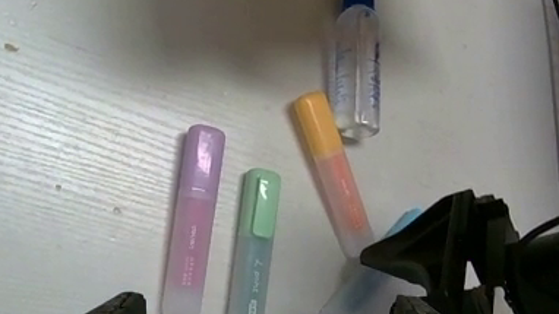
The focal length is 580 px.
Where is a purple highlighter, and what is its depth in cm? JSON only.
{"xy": [202, 158], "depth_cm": 34.8}
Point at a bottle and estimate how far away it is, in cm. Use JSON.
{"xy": [354, 62], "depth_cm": 39.8}
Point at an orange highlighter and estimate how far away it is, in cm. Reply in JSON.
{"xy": [313, 110], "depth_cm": 38.6}
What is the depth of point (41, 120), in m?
0.32
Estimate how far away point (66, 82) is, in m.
0.33
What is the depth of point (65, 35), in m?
0.33
